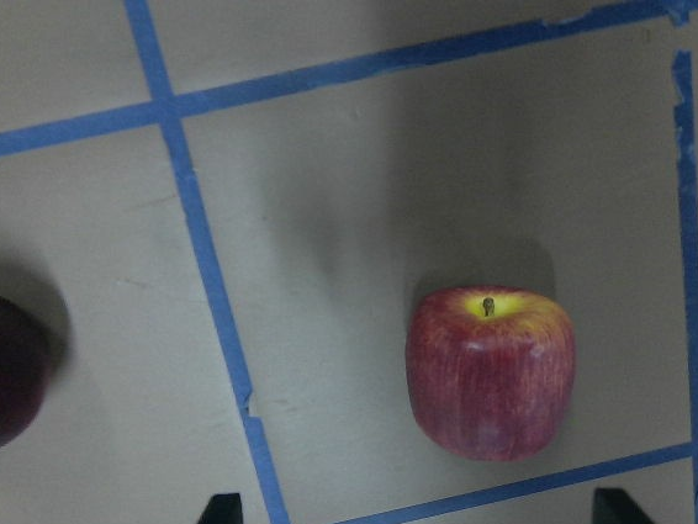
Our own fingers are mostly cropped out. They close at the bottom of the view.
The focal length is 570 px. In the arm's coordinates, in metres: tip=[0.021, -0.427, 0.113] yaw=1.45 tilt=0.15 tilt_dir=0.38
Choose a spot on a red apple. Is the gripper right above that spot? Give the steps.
Red apple: pixel (491, 348)
Going straight down, the gripper lands at: (375, 343)
Offset right in the picture ≈ 0.041 m
Offset up in the picture ≈ 0.019 m
Picture right, in the arm's axes = (cos(yaw), sin(yaw)) = (cos(1.45), sin(1.45)) = (0.121, 0.993)
Picture up, in the arm's axes = (-sin(yaw), cos(yaw)) = (-0.993, 0.121)
Move = offset right × picture right + offset up × picture up = 0.041 × (0.121, 0.993) + 0.019 × (-0.993, 0.121) = (-0.014, 0.043) m
Goal = tip + move = (0.021, -0.427) + (-0.014, 0.043) = (0.007, -0.384) m
Distance to move = √((-0.014)² + 0.043²) = 0.045 m
Lined up (within 0.02 m)? 0.045 ≥ 0.02, so no
